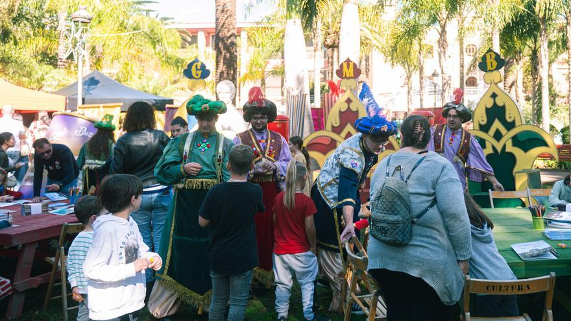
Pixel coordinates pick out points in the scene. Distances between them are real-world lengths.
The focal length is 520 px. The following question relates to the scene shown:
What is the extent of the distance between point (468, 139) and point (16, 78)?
2522 centimetres

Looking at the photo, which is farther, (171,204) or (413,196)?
(171,204)

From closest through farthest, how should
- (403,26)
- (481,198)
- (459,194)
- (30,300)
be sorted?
(459,194), (30,300), (481,198), (403,26)

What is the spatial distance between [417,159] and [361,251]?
1.25 m

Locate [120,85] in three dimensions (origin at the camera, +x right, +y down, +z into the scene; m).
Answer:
(-4.46, -2.02, 13.92)

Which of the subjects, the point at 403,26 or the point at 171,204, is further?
the point at 403,26

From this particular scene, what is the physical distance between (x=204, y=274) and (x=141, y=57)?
27642 millimetres

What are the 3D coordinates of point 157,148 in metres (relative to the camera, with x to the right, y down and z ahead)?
(-1.19, -0.11, 4.82)

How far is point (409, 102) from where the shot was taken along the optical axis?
38.2m

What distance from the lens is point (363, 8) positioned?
25.0 m

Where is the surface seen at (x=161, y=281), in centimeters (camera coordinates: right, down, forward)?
(-104, 101, 433)

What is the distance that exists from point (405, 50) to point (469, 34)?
17.2 ft

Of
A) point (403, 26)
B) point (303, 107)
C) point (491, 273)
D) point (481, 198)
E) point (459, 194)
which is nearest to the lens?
point (459, 194)

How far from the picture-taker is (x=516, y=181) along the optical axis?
7.30 meters

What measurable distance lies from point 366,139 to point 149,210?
6.89 feet

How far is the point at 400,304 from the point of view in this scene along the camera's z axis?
2896 millimetres

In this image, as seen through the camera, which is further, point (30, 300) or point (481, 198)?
point (481, 198)

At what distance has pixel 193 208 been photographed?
424 centimetres

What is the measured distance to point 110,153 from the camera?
573 centimetres

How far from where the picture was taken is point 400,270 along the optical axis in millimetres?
2797

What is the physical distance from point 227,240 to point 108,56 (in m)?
25.7

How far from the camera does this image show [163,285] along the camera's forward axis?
14.2ft

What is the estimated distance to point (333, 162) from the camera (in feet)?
13.7
